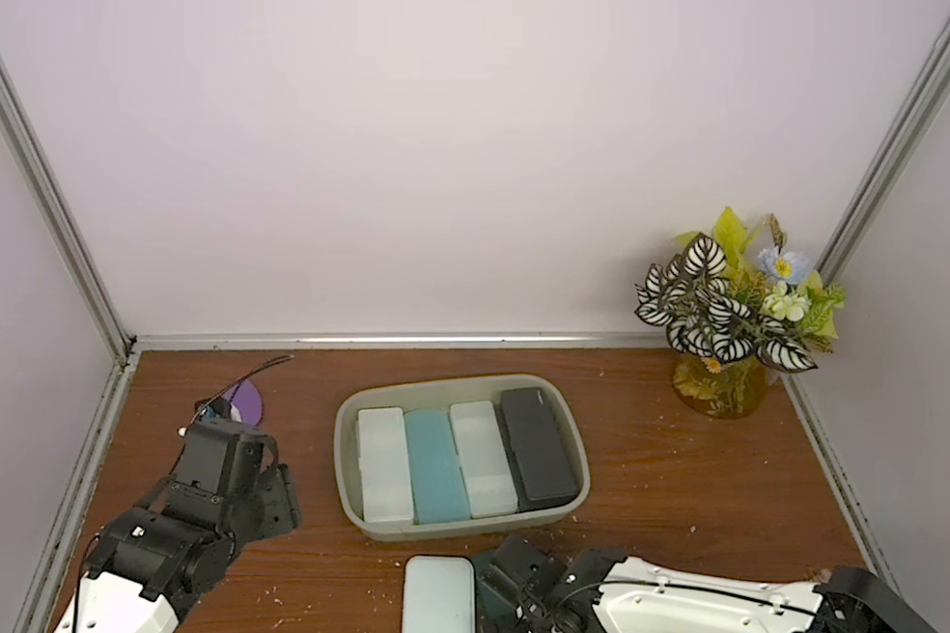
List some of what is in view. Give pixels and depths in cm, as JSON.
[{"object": "grey-green plastic storage box", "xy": [481, 452], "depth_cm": 105.6}, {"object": "dark grey pencil case", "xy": [543, 469], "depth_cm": 101.0}, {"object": "teal ribbed pencil case", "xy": [437, 480], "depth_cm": 103.5}]
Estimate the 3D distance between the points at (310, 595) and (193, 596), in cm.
42.0
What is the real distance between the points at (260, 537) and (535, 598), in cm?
27.7
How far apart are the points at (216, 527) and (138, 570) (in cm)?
7.0
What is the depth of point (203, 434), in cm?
56.7
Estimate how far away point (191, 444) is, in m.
0.568
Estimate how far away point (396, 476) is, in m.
0.996
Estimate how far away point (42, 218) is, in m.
1.031
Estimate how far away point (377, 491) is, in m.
0.982
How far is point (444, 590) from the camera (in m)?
0.913
